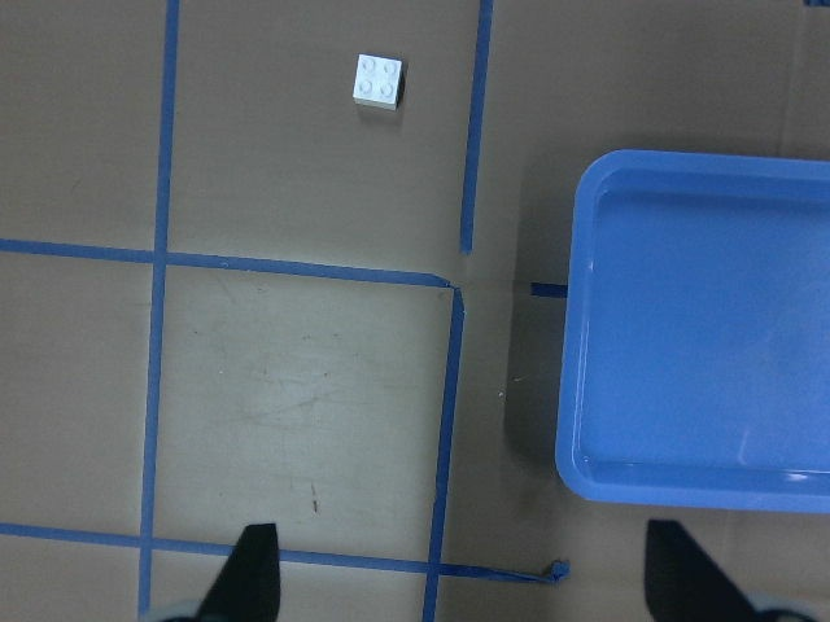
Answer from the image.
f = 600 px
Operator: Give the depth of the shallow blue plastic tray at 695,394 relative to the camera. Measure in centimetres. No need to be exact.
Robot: About 43 cm from the camera.
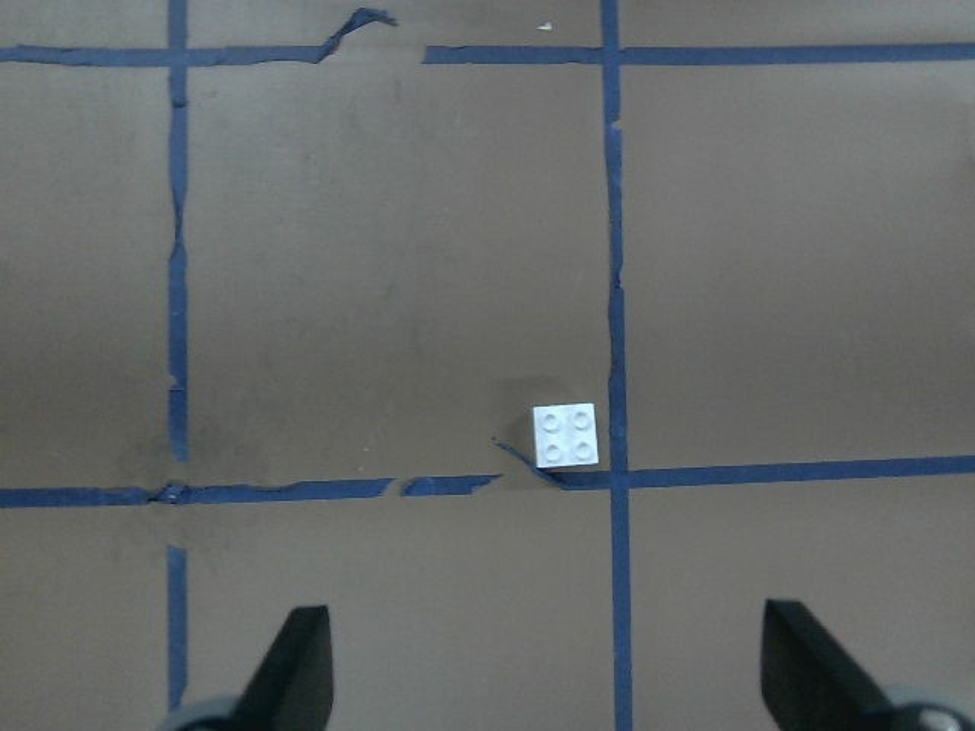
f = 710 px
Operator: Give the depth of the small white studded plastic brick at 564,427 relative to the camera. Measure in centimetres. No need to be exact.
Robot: About 36 cm from the camera.
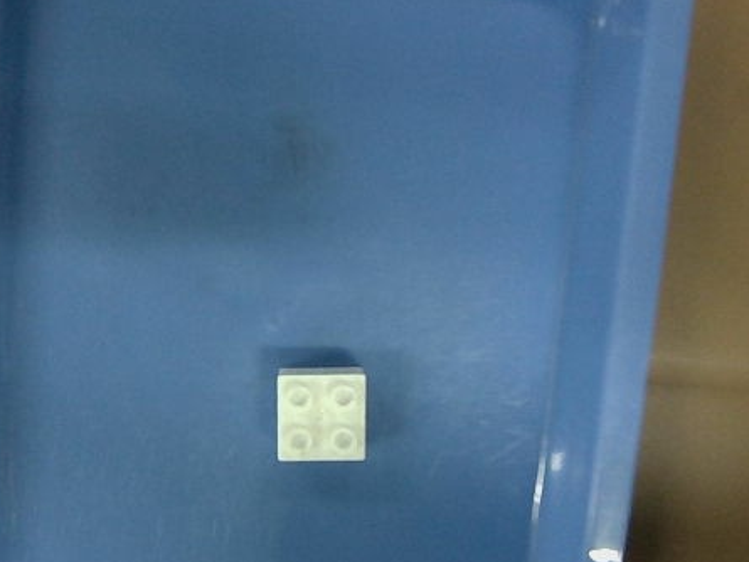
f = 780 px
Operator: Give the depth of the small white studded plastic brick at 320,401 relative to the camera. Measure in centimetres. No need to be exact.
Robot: About 28 cm from the camera.
